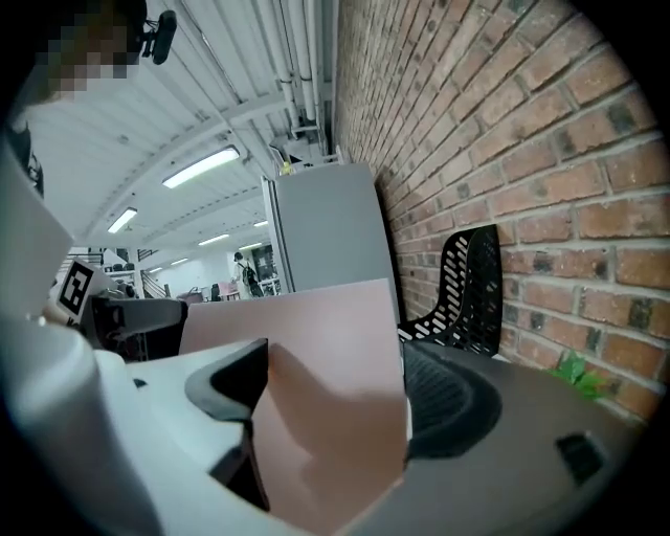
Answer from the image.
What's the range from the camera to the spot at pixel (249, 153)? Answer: 165.9 centimeters
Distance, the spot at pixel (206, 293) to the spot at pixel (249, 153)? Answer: 472.6 centimeters
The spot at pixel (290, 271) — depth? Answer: 72.3 centimeters
